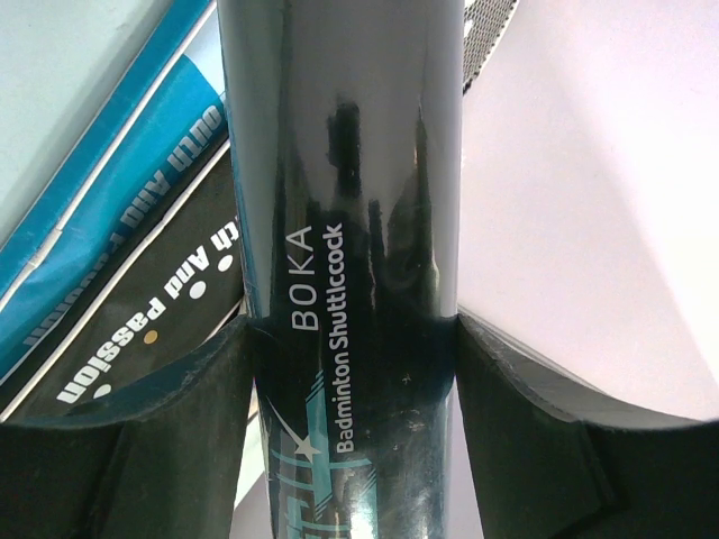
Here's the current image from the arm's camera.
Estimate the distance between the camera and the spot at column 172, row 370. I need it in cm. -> ~9.5 cm.
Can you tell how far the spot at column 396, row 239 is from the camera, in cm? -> ~11.1 cm.
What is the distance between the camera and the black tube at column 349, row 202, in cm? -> ~10.6 cm.
